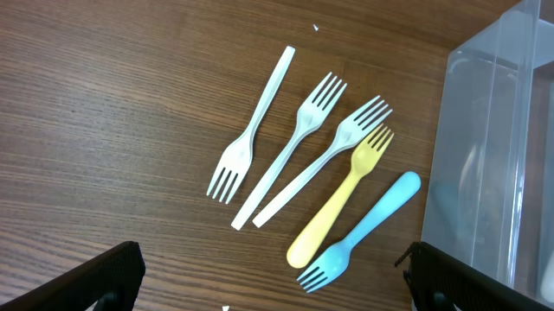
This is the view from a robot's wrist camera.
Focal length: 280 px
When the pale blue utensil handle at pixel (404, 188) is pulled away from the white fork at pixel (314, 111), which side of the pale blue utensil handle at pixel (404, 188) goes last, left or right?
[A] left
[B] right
A
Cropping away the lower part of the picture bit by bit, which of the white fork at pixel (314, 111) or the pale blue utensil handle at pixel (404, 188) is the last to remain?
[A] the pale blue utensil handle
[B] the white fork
B
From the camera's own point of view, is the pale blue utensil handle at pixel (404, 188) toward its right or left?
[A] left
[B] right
B
